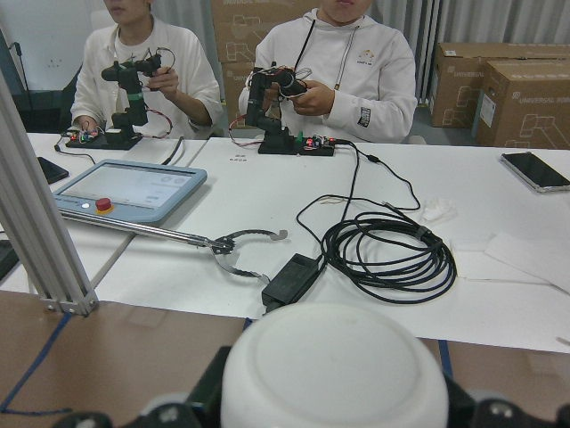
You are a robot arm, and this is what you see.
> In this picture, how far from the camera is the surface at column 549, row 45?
272.9 centimetres
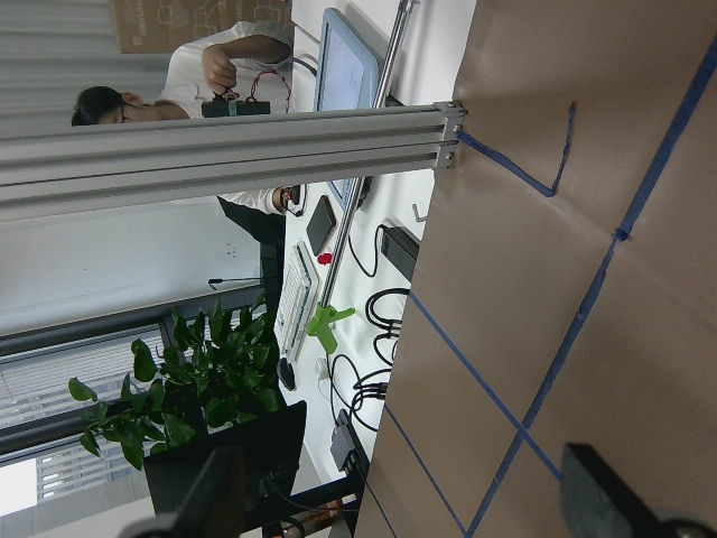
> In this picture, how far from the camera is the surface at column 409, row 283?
85.4 centimetres
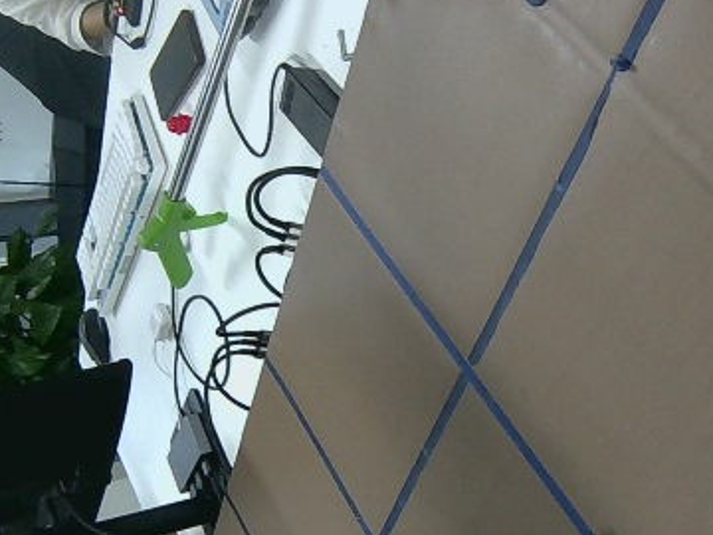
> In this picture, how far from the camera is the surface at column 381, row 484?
78.8 centimetres
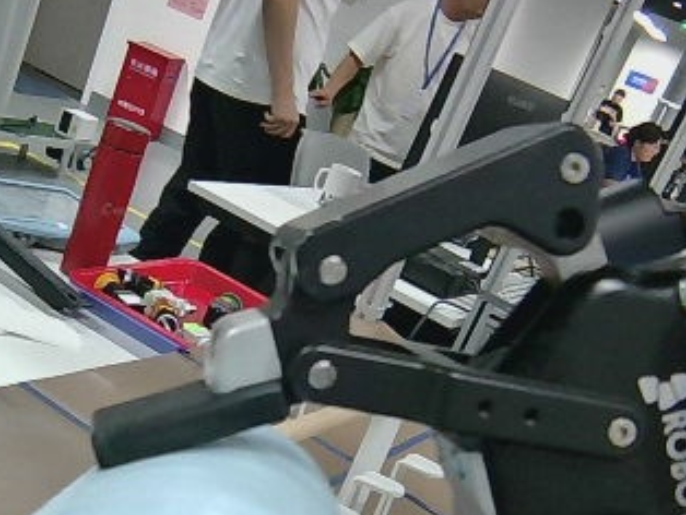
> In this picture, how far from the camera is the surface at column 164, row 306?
131.3 centimetres
